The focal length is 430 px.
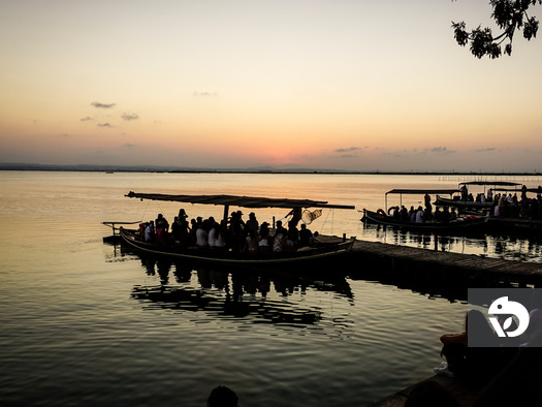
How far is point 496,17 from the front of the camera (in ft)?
29.8

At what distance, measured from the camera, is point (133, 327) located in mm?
15146

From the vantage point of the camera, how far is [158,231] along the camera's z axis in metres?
26.6

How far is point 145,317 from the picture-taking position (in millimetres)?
16366

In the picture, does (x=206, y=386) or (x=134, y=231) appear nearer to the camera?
(x=206, y=386)

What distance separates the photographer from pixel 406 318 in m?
15.6

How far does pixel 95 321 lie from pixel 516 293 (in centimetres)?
1609

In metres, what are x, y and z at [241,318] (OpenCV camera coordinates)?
(-1.09, 4.28, 16.18)

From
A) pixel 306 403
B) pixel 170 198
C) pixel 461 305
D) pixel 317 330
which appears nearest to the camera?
pixel 306 403

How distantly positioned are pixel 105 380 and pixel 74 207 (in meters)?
60.8

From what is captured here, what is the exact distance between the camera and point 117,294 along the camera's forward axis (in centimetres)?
1978

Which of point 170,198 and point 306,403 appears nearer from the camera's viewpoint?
point 306,403

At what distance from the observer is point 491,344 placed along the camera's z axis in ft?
25.7

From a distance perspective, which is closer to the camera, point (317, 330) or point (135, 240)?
point (317, 330)

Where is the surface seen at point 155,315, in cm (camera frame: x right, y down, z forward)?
(-432, 422, 1666)

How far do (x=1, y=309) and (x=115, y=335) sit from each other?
6.14m

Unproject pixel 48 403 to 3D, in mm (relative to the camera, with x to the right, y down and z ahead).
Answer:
(-5072, 4572, 10313)

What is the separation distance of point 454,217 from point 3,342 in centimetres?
3908

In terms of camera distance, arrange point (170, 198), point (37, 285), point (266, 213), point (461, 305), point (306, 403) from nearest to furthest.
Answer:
point (306, 403), point (461, 305), point (37, 285), point (170, 198), point (266, 213)

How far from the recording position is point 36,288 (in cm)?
2086

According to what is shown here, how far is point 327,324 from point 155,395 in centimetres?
675

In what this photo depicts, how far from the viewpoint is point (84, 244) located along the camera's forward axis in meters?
34.1

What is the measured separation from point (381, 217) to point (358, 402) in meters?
36.1
